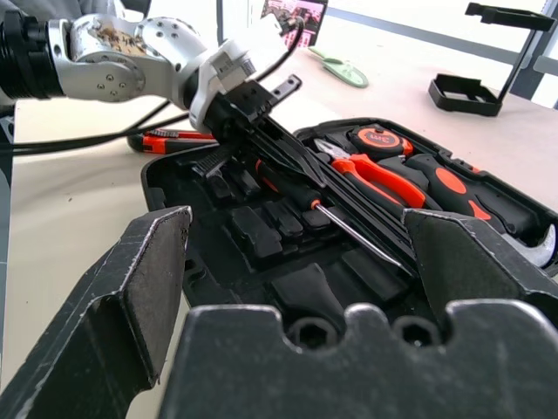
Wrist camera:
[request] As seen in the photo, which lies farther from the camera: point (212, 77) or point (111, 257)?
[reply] point (212, 77)
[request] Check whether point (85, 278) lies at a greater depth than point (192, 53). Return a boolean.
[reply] false
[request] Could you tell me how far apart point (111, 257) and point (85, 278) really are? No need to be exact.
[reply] 6 mm
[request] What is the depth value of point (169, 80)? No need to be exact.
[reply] 277 mm
